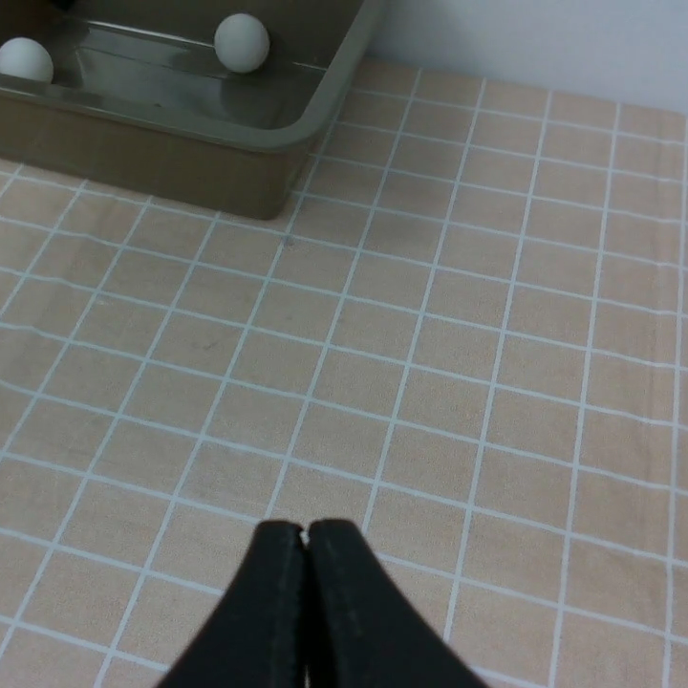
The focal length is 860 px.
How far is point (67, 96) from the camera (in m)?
0.499
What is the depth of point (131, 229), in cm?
55.9
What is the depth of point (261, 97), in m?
0.637
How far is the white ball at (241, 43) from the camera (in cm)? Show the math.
Real size ≈ 4.0 cm
Opposite edges: (214, 43), (268, 43)
Size in the image = 268 − 214 = 54 px
Depth = focal length × real size / size in the image = 860 × 4.0 / 54 = 63.7 cm
